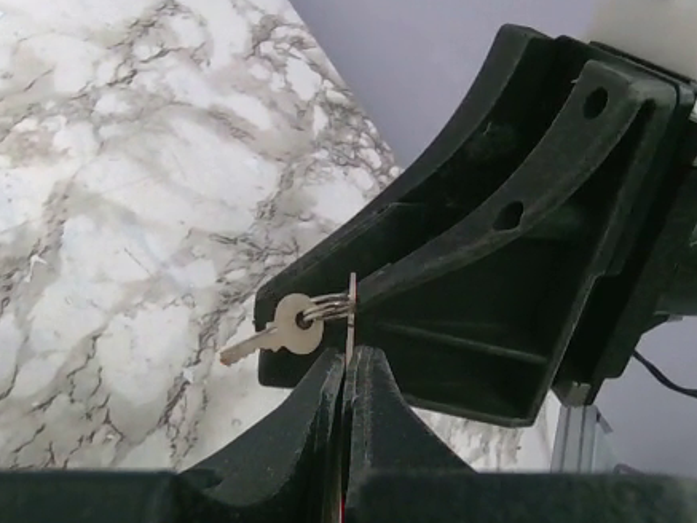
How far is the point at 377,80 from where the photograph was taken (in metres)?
0.654

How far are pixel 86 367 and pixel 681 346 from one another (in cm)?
60.6

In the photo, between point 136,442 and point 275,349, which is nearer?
point 275,349

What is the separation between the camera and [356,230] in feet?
0.622

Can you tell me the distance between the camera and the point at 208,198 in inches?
15.82

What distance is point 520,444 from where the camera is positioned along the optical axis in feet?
1.867

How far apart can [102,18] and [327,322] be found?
1.067 feet

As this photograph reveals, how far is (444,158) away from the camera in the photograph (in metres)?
0.189

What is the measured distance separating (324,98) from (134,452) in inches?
15.25

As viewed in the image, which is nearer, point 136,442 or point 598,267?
point 598,267

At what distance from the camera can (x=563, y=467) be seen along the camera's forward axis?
613 mm

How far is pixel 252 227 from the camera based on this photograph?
422 millimetres

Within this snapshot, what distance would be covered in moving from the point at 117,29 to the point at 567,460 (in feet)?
1.829

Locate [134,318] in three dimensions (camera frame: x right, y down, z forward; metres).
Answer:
(-0.107, 0.029, 0.319)

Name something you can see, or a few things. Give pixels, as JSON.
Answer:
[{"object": "key ring", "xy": [327, 310]}]

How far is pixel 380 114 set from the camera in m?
0.667

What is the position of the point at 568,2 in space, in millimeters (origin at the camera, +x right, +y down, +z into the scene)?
(199, -234, 561)

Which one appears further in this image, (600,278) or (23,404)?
(23,404)
